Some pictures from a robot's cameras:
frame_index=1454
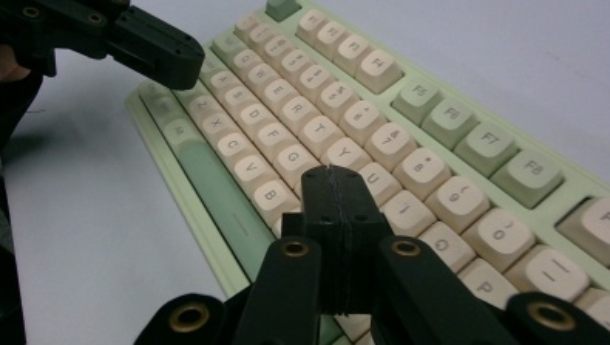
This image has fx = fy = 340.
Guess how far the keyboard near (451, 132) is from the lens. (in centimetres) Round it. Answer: 14 cm
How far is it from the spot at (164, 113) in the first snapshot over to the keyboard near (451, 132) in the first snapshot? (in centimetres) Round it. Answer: 15 cm
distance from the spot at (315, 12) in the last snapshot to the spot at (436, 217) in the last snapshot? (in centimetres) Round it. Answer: 14 cm
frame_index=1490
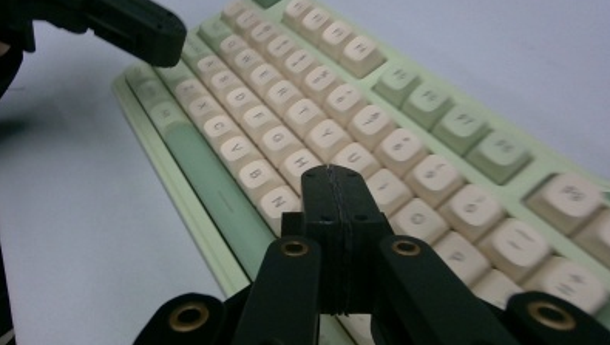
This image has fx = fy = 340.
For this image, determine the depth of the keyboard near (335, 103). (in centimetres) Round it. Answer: 17 cm
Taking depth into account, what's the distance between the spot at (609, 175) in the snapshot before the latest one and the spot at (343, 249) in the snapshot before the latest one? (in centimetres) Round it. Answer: 16 cm
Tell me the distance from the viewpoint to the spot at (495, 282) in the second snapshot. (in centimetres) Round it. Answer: 12 cm
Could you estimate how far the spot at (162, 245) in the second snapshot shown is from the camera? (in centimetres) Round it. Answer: 17 cm
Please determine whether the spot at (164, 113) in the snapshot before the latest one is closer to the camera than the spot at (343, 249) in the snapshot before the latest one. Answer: nope
